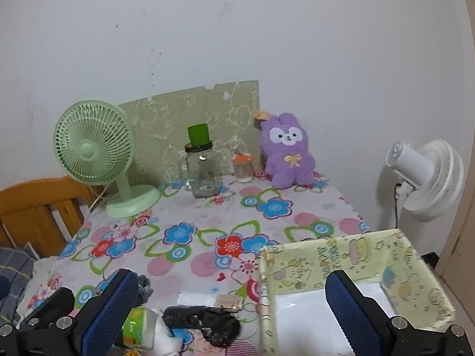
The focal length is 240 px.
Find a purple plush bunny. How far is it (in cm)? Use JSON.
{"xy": [283, 142], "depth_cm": 59.6}
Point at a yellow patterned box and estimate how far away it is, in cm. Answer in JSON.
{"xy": [384, 257], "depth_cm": 27.3}
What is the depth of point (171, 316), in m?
0.278
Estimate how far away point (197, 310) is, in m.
0.270
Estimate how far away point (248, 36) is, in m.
0.544
